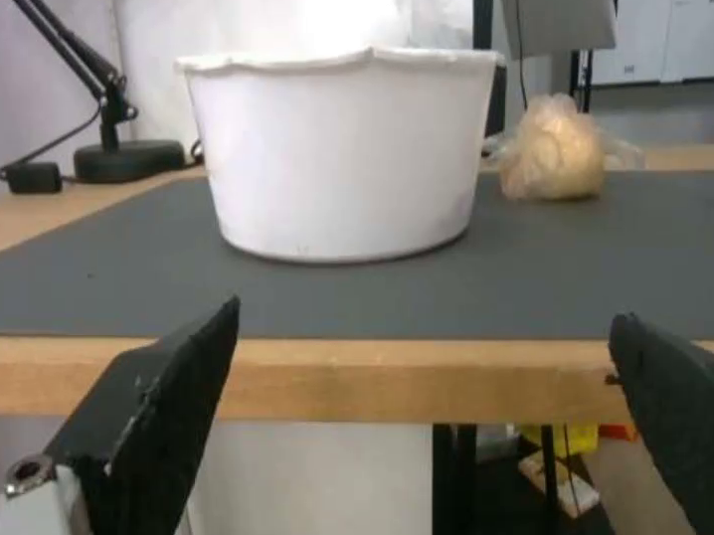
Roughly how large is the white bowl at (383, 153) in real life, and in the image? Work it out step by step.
Actual span ≈ 18.4 cm
Edges: (206, 162), (481, 149)
Span in the image = √((481 − 206)² + (162 − 149)²) = 275 px
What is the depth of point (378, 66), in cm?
26.0
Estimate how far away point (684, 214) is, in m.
0.390
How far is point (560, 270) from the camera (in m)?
0.293
